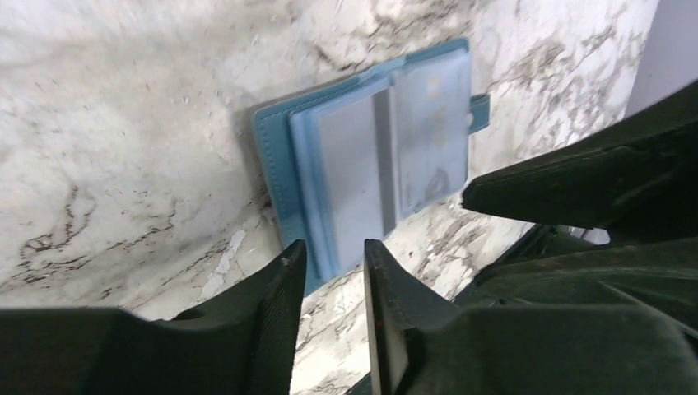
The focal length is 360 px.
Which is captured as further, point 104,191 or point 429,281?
point 429,281

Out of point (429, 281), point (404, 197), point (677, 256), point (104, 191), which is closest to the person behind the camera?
point (677, 256)

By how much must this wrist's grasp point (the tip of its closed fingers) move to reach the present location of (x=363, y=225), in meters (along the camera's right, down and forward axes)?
(0.013, -0.005, 0.047)

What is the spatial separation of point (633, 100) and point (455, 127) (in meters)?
0.534

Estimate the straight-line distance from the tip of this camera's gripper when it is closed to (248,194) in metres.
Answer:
0.047

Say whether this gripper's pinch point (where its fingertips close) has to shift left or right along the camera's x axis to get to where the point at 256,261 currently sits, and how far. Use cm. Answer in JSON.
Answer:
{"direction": "left", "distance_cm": 4.0}

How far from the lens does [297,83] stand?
15.9 cm

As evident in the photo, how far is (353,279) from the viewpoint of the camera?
234mm

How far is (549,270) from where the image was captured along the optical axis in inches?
4.38

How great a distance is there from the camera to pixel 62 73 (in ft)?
0.346

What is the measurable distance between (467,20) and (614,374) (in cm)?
23.9

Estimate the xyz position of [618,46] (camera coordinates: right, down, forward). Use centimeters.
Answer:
(32.9, -19.2, 43.6)

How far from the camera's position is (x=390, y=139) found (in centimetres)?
19.0

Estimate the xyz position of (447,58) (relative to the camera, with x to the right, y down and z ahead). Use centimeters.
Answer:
(5.5, -8.3, 20.6)

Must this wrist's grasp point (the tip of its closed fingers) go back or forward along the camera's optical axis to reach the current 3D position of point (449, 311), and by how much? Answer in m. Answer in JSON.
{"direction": "back", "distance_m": 0.074}

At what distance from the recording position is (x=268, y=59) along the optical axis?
5.77 inches

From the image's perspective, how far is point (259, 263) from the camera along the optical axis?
0.178 metres

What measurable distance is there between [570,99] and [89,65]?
427mm

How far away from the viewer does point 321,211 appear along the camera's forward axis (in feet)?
0.559

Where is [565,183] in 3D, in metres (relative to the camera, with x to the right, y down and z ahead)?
(0.084, -0.007, 0.140)

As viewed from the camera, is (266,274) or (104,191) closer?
(266,274)

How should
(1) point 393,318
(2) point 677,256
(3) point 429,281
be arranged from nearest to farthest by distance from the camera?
(1) point 393,318 → (2) point 677,256 → (3) point 429,281

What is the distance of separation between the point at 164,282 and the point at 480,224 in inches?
10.78

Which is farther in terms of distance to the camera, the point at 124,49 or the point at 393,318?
the point at 124,49

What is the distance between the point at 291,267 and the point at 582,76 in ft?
1.374

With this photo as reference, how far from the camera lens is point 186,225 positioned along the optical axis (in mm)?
146

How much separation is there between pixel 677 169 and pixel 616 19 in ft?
1.222
